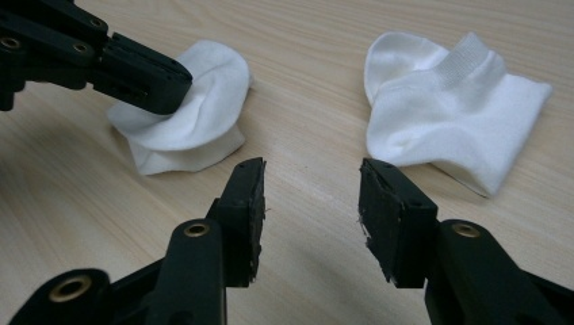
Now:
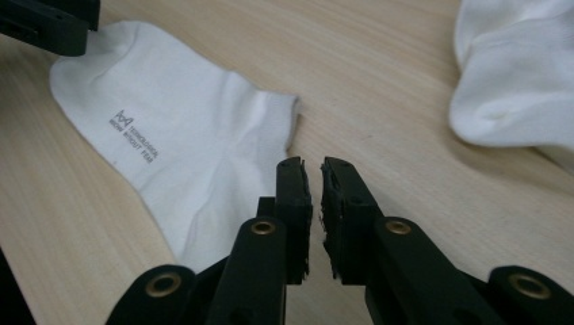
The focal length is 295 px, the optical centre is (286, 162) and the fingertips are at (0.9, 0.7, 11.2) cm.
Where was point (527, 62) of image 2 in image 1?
[417, 101]
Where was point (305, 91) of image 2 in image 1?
[249, 134]
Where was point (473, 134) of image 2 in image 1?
[386, 158]
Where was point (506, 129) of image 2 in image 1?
[410, 151]
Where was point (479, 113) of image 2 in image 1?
[390, 141]
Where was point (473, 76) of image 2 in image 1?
[379, 112]
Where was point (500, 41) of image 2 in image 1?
[397, 86]
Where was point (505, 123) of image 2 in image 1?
[409, 147]
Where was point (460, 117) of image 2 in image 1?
[375, 145]
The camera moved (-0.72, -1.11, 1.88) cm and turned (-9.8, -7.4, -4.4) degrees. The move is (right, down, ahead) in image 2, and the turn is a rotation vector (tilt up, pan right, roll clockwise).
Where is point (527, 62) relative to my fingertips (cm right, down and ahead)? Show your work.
In image 1: (417, 101)
Lens distortion: small
Corrected for the turn = (417, 101) rotated by (9.8, 7.4, 4.4) degrees = (481, 53)
Disparity in x = 481 − 527 = -46 px
Pixels from centre = 481 − 286 = 195 px
Depth = (focal length × move right − pixels from centre × move ahead) / disparity = (295 × (-0.72) − 195 × 1.88) / (-46) = (-212.4 − 366.6) / (-46) = -579 / (-46) = 12.6 cm
Right of the camera = (x − centre x) × depth / focal length = (527 − 286) × 12.6 / 295 = 10.3 cm
Down from the camera = (y − centre y) × depth / focal length = (62 − 162) × 12.6 / 295 = -4.3 cm
Offset = (right, down, depth) − fingertips = (10.3, -4.3, 12.6) − (0.9, 0.7, 11.2) = (9.4, -5.0, 1.4) cm
If I closed now, would that point be between the fingertips? no
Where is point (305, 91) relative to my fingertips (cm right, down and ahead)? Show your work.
In image 1: (249, 134)
Lens distortion: small
Corrected for the turn = (249, 134) rotated by (9.8, 7.4, 4.4) degrees = (291, 81)
Disparity in x = 291 − 305 = -14 px
Pixels from centre = 291 − 286 = 5 px
Depth = (focal length × move right − pixels from centre × move ahead) / disparity = (295 × (-0.72) − 5 × 1.88) / (-14) = (-212.4 − 9.4) / (-14) = -221.8 / (-14) = 15.8 cm
Right of the camera = (x − centre x) × depth / focal length = (305 − 286) × 15.8 / 295 = 1.0 cm
Down from the camera = (y − centre y) × depth / focal length = (91 − 162) × 15.8 / 295 = -3.8 cm
Offset = (right, down, depth) − fingertips = (1.0, -3.8, 15.8) − (0.9, 0.7, 11.2) = (0.1, -4.5, 4.6) cm
If I closed now, would that point be between the fingertips? no
